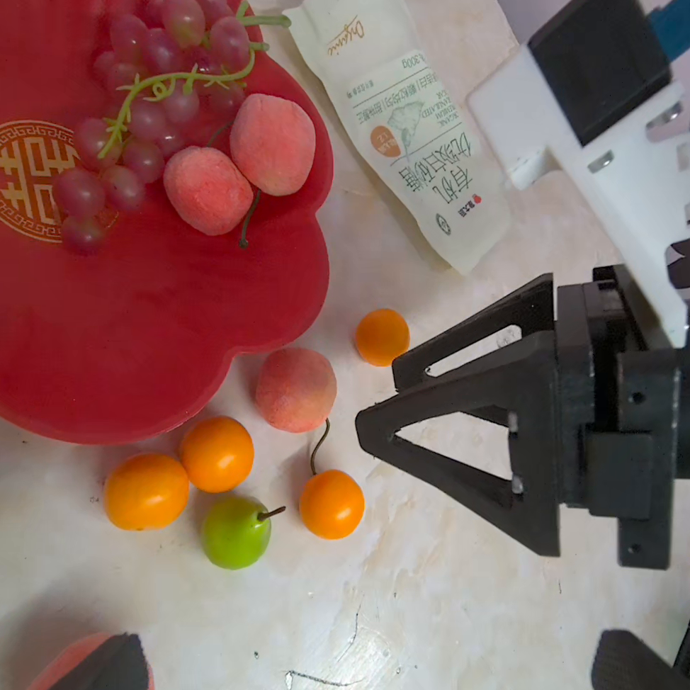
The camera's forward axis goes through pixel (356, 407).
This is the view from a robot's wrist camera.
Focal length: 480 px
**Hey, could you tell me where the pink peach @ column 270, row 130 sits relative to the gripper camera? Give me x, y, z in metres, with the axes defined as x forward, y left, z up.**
(0.223, 0.044, 0.115)

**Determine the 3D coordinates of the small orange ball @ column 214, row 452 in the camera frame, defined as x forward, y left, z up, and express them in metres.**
(0.210, 0.067, -0.025)

